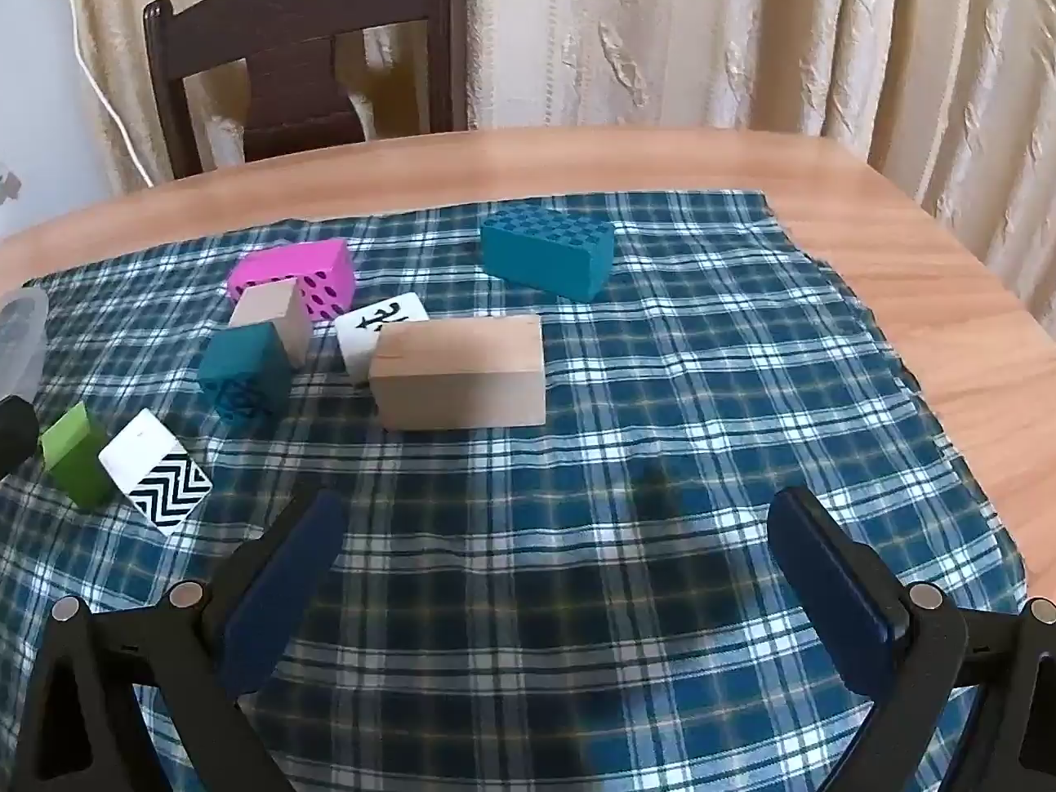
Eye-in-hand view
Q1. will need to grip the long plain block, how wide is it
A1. It's about 1.6 inches across.

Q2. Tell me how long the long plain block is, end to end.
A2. close to 2.4 inches

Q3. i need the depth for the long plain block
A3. 6.5 inches, roughly.

